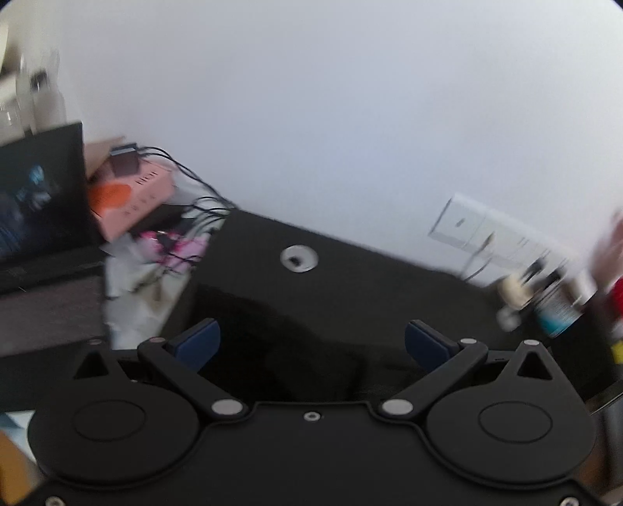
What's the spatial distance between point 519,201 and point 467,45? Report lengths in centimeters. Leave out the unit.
34.1

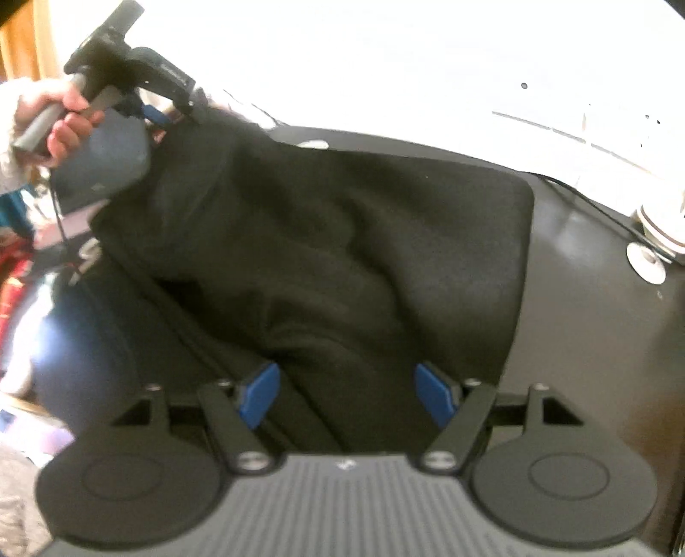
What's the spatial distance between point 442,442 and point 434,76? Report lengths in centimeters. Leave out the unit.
40.9

